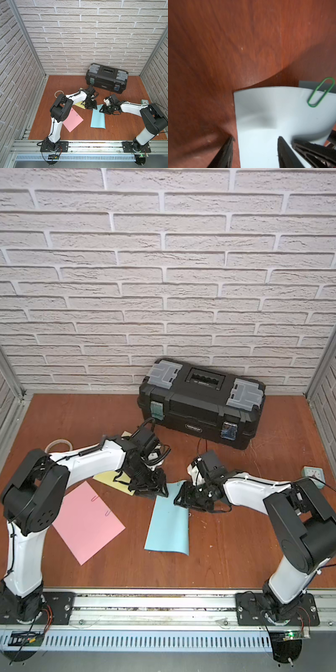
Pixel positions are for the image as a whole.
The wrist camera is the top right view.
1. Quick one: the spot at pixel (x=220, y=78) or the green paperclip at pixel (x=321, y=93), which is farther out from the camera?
The green paperclip at pixel (x=321, y=93) is farther.
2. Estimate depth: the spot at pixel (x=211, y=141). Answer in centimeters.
Somewhere near 8.5 cm.
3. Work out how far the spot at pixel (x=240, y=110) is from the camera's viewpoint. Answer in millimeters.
I'd say 86 mm.
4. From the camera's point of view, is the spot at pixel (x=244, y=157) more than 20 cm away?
no
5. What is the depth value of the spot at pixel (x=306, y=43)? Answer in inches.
Around 3.5 in.
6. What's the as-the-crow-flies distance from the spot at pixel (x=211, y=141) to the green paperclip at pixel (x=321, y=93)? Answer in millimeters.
Just about 117 mm.
